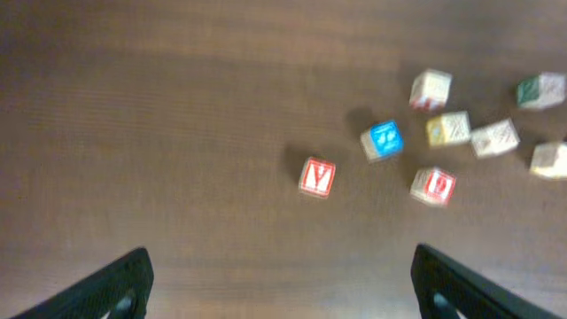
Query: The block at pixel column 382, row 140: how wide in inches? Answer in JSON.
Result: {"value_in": 1.8}
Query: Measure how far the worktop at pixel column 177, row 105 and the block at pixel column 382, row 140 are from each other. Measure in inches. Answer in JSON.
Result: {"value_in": 9.2}
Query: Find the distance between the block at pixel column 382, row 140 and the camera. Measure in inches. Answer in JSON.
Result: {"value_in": 12.2}
